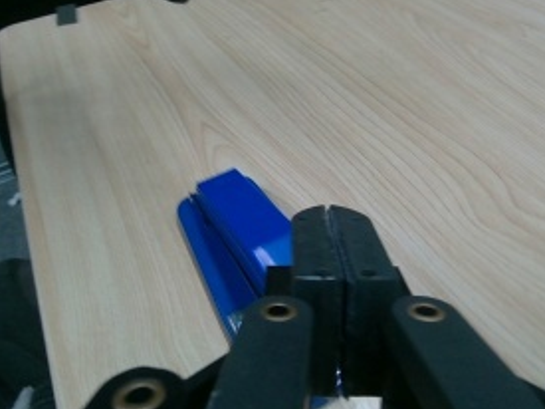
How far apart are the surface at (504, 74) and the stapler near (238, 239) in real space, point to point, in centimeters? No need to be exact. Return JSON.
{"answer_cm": 27}

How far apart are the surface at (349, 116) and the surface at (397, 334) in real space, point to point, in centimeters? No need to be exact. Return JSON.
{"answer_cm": 26}

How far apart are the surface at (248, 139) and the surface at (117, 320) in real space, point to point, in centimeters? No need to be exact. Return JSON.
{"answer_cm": 14}

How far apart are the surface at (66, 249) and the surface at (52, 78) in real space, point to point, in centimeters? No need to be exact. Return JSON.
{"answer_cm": 20}

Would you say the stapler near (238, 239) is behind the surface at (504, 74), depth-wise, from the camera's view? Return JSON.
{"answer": false}

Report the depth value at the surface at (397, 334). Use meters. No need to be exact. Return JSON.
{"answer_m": 0.06}

